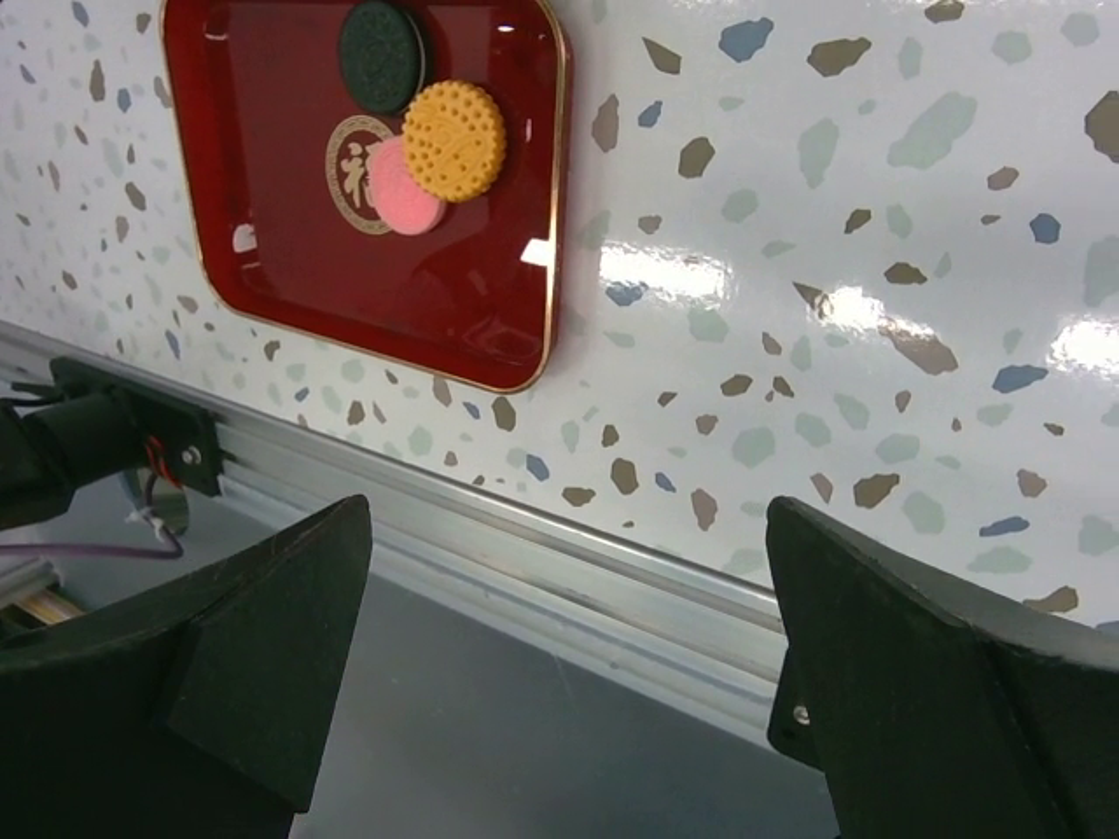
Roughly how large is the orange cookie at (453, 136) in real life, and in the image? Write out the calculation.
Physical size ~ 4.7 cm
Edges: (453, 81), (453, 201)
Size in the image = 201 - 81 = 120 px
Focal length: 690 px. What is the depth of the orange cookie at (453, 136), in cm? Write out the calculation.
Depth = focal length * physical size / size in the image = 690 * 4.7 / 120 = 27.0 cm
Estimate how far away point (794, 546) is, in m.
0.131
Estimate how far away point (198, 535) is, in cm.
56.1
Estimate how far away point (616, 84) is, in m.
0.264
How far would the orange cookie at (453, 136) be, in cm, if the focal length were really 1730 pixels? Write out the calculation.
Depth = focal length * physical size / size in the image = 1730 * 4.7 / 120 = 67.8 cm
